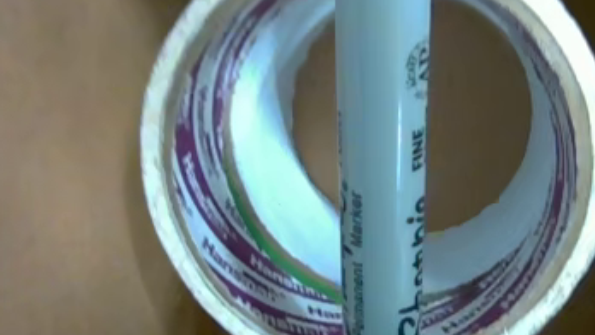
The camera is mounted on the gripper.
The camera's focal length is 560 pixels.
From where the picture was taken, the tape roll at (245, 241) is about 5.2 in away.
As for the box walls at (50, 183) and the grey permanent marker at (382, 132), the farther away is the box walls.
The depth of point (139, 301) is 6.4 in.
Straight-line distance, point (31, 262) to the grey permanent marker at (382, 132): 3.2 in.
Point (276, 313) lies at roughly 4.8 in from the camera.
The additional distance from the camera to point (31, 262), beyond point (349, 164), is 1.8 in.
